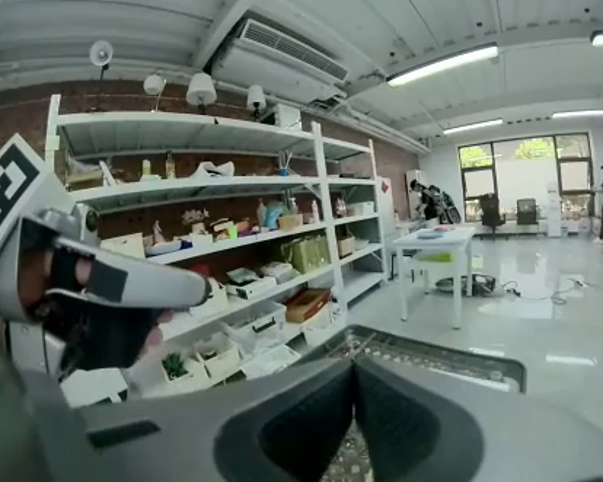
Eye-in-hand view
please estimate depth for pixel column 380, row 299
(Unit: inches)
96.5 in

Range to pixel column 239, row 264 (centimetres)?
214.0 cm

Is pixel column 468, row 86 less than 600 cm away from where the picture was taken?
yes

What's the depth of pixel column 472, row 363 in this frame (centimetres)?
42.4 cm

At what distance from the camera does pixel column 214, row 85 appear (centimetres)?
191.4 cm

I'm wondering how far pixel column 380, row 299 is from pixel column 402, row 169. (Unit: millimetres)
3634 mm

